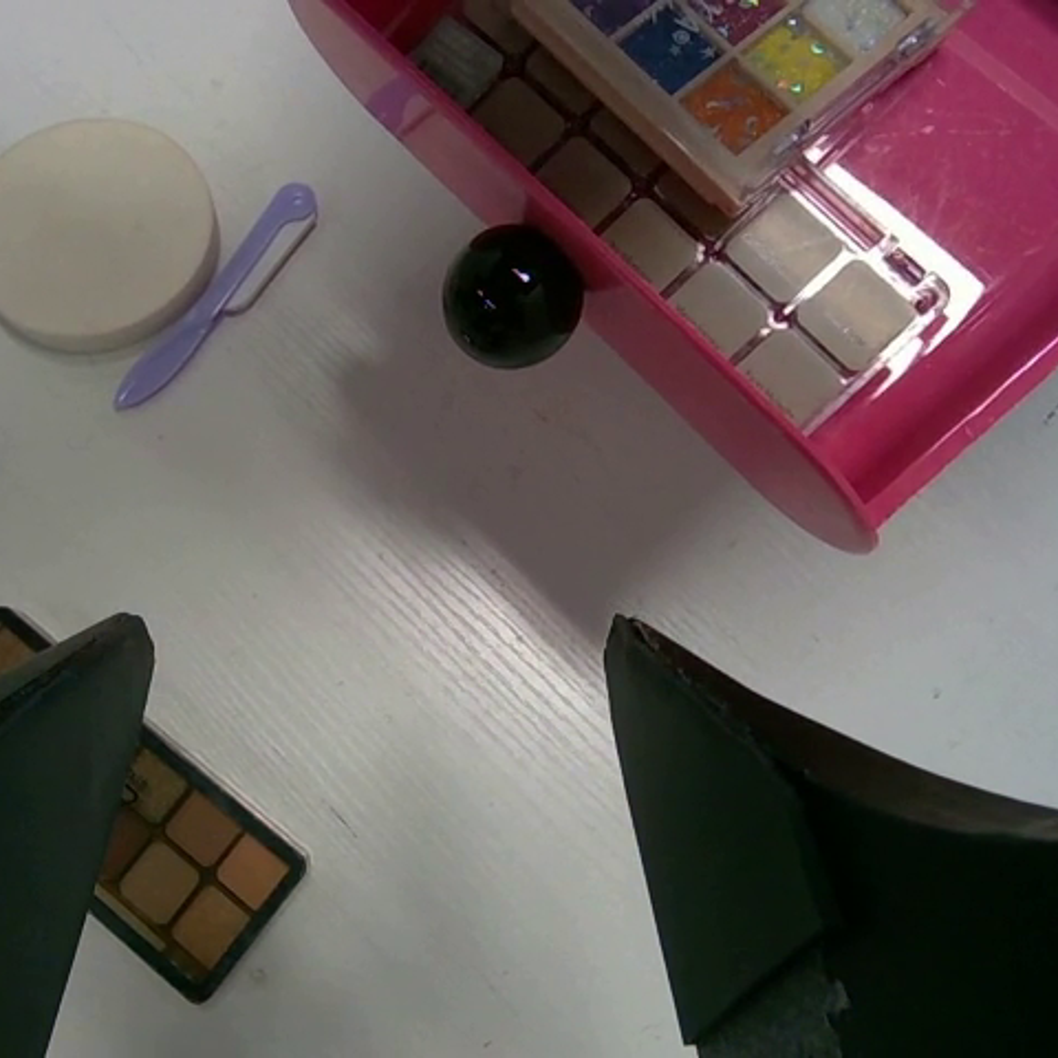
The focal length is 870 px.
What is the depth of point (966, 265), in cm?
18.2
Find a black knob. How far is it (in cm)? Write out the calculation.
Pixel: (512, 296)
Endpoints: (462, 348), (561, 250)
Size in pixels = sqrt((561 - 462)**2 + (348 - 250)**2) = 139 px
Real size ~ 2.8 cm
Depth = focal length * real size / size in pixels = 870 * 2.8 / 139 = 17.5 cm
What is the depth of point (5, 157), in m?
0.311
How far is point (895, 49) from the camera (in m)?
0.184
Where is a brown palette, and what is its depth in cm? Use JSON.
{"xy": [199, 876], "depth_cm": 26.2}
